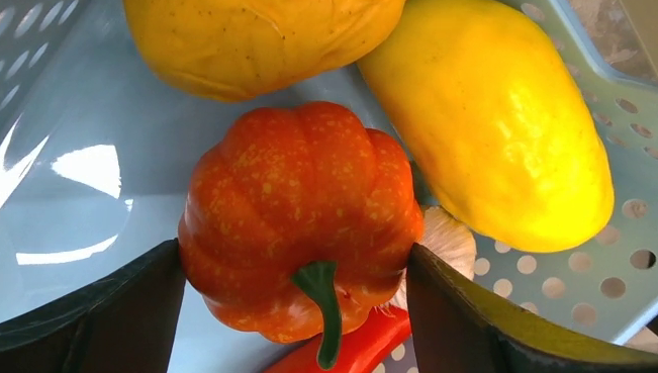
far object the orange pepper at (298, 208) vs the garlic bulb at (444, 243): garlic bulb
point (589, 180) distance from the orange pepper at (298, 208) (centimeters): 10.3
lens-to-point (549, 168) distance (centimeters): 14.3
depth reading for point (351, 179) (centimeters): 12.3
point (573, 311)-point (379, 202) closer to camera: point (379, 202)
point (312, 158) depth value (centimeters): 12.2
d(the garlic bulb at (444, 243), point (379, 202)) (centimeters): 5.5
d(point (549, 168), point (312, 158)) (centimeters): 7.9
